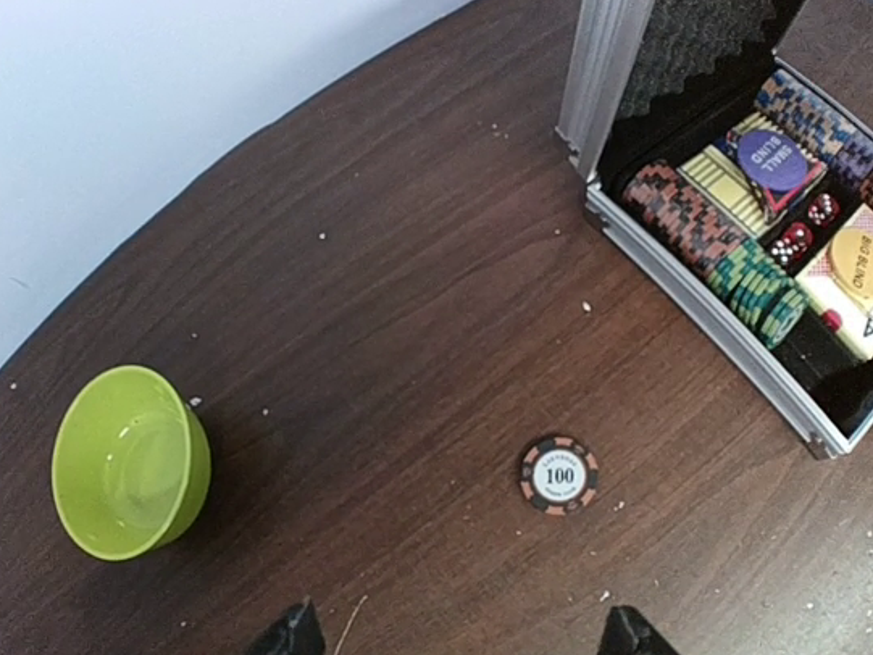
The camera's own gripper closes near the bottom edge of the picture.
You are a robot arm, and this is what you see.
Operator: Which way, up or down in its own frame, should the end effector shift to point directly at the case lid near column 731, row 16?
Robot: up
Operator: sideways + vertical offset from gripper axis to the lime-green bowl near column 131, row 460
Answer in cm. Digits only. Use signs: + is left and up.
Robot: [21.2, -10.2]
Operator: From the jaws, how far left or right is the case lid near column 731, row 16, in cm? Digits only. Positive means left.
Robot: -16.0
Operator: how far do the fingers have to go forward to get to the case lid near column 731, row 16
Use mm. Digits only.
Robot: 249
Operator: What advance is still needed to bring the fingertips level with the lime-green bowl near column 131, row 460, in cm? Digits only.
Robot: 18.4
